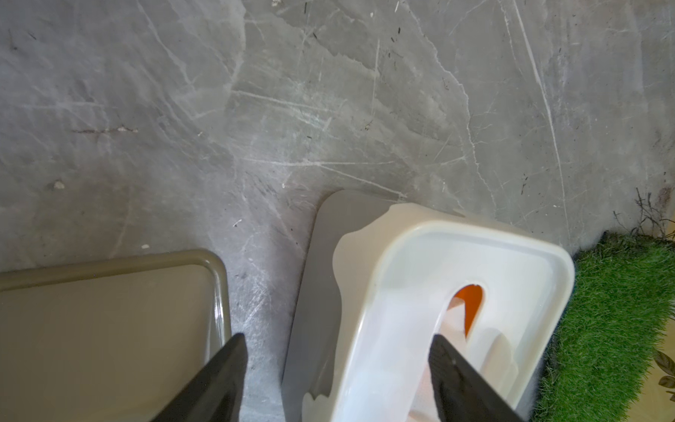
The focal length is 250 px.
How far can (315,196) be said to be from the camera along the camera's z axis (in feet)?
0.630

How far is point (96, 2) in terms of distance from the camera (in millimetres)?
124

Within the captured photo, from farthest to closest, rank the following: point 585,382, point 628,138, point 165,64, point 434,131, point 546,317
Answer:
point 585,382, point 628,138, point 434,131, point 546,317, point 165,64

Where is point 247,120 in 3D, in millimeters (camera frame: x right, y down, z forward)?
(-59, -55, 163)

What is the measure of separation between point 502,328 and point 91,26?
284 mm

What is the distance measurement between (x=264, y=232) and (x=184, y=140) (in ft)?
0.243

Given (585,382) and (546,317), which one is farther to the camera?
(585,382)

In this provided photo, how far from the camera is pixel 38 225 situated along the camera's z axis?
133mm

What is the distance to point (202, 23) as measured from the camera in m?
0.143

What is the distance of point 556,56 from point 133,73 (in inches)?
14.90

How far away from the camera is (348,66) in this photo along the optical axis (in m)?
0.182

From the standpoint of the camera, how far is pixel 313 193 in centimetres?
19.1

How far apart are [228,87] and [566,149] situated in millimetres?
377

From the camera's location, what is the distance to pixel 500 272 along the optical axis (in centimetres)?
14.7

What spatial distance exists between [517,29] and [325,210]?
0.249 meters

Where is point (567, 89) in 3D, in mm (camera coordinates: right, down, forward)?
(259, -129, 285)

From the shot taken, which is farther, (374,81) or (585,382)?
(585,382)

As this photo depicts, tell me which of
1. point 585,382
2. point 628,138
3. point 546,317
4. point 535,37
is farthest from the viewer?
point 585,382

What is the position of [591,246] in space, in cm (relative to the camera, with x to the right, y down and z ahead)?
(37.5, 4.9, 37.8)

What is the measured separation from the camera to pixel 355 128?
19.4 centimetres

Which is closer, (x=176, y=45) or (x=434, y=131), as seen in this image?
(x=176, y=45)

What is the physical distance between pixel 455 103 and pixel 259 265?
21.2 centimetres

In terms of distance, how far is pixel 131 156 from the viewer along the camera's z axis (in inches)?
5.62
